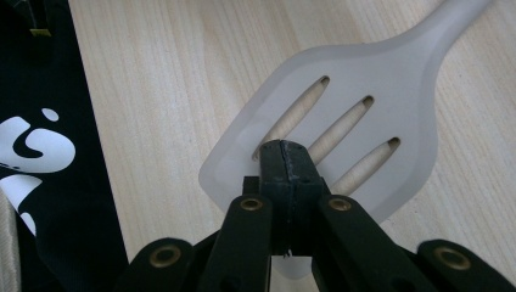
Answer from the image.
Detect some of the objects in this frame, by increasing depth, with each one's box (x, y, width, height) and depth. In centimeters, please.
1. gray slotted spatula: [200, 0, 292, 221]; 11.4 cm
2. black fabric bag: [0, 0, 128, 291]; 13.3 cm

